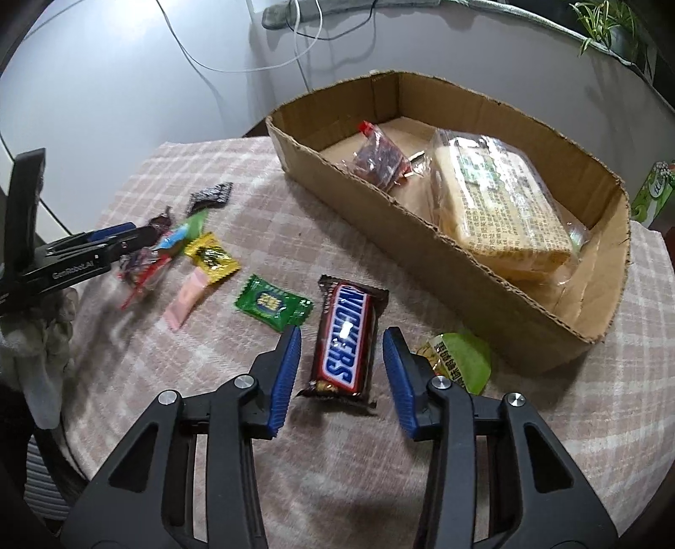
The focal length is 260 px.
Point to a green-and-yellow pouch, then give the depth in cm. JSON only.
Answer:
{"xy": [460, 359], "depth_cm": 10.6}

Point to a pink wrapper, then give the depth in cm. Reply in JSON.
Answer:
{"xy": [188, 302], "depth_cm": 15.8}

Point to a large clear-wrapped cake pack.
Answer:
(502,211)

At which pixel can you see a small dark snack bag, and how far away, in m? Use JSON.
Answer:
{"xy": [380, 158], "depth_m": 0.155}

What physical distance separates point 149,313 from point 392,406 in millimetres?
185

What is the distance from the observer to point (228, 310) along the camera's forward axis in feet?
0.517

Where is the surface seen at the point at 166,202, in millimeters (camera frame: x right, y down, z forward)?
(-195, -72, 241)

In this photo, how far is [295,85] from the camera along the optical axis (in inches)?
22.24

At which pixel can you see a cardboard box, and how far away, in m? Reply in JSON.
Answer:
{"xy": [422, 237], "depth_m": 0.103}

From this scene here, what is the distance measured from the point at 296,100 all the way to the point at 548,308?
0.244m

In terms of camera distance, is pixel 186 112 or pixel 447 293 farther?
pixel 186 112

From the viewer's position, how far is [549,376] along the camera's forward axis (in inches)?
4.08

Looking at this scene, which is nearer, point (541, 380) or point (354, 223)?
point (541, 380)

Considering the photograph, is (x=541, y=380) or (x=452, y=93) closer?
(x=541, y=380)

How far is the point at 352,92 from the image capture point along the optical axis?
212 millimetres

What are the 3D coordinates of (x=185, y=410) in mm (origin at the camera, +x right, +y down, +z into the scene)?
(-48, 45, 62)

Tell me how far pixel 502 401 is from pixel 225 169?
0.976ft

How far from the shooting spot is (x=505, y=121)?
0.166 metres

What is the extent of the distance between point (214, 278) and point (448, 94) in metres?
0.261

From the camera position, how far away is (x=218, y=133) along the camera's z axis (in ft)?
1.623

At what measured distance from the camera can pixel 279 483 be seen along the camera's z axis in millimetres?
95

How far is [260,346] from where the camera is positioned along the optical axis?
142mm
